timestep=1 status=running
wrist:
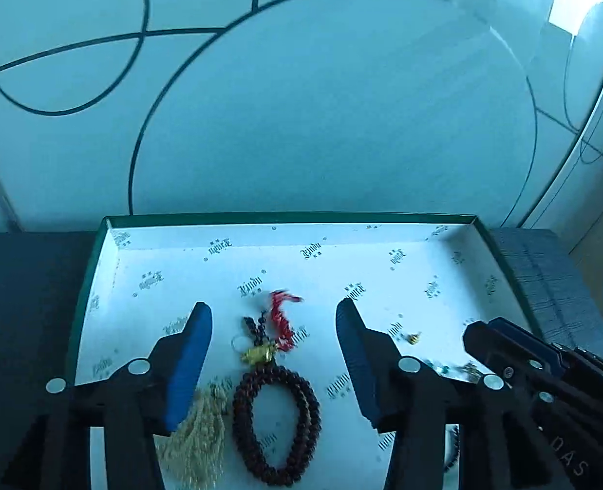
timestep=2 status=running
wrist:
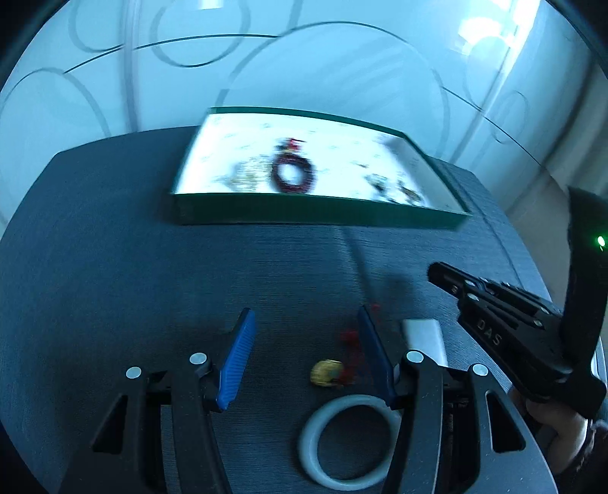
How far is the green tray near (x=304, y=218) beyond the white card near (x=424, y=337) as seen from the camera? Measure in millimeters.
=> 44 mm
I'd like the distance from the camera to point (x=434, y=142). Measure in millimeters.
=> 429 mm
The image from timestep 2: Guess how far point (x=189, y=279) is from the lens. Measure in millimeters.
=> 151 mm
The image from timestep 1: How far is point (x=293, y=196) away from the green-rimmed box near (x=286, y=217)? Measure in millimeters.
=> 56 mm
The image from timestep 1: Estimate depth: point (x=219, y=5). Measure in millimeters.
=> 135 mm
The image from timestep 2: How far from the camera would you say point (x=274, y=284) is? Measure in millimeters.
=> 164 mm
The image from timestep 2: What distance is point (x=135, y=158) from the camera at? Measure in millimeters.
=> 223 mm
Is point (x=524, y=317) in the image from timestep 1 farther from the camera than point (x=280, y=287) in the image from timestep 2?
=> yes
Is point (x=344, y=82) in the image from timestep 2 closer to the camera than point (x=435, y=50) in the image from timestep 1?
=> no
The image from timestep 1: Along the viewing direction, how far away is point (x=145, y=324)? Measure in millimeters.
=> 167 mm
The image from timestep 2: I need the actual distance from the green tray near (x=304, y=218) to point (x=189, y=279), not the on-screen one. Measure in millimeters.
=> 108 mm
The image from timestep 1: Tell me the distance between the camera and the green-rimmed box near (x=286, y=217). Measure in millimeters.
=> 215 mm
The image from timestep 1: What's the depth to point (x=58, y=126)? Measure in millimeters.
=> 160 mm
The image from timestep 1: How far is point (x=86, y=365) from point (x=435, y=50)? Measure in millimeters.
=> 321 mm
